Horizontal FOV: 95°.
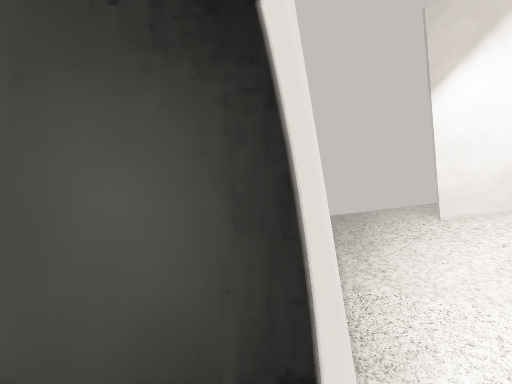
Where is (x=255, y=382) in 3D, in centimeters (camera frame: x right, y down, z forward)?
(0.0, 12.3, 15.2)

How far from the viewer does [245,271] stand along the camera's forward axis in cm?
16.6

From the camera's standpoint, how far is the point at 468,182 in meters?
2.97

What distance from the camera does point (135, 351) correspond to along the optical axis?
0.235 feet

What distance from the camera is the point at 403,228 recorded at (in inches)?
124.36

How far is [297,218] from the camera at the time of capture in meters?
0.47

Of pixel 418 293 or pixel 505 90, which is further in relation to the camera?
pixel 505 90

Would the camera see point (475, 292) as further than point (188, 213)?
Yes

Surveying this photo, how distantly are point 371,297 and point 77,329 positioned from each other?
94.55 inches

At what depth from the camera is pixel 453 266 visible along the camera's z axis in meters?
2.20

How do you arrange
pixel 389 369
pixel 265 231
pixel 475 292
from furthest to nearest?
1. pixel 475 292
2. pixel 389 369
3. pixel 265 231

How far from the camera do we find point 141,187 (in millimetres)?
84

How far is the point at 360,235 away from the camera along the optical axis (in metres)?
3.23

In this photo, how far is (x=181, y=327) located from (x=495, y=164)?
13.279ft

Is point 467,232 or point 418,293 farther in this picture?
point 467,232

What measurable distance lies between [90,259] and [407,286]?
2.57 m

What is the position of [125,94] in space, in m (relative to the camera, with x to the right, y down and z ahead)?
(-0.046, -0.035, 0.084)

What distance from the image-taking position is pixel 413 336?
5.233ft

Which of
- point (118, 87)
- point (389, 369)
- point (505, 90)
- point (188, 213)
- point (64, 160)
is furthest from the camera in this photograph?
point (505, 90)

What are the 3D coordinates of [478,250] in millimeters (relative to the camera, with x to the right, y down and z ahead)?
(2223, 584, 2355)

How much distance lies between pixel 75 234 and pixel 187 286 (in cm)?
5.3

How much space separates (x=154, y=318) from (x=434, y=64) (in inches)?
148.63
